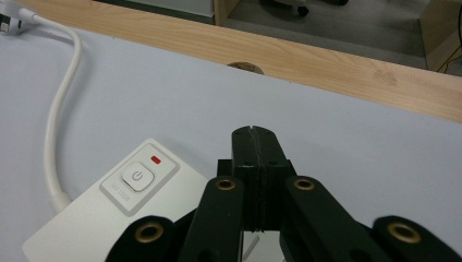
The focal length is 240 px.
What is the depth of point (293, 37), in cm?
138.7
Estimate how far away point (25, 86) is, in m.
0.216
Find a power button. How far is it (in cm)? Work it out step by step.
Pixel: (136, 176)
Endpoints: (129, 184), (145, 168)
Size in the image = sqrt((145 - 129)**2 + (184 - 168)**2) = 23 px
Actual size ~ 1.2 cm
Depth = focal length * actual size / size in the image = 240 * 1.2 / 23 = 12.5 cm
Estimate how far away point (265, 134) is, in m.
0.109
